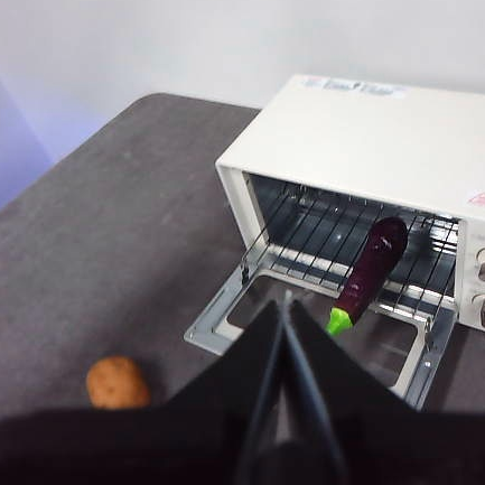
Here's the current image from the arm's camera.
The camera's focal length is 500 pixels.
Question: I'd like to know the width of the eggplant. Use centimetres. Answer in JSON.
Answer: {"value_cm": 4}

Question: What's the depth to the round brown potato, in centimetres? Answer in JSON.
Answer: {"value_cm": 58}

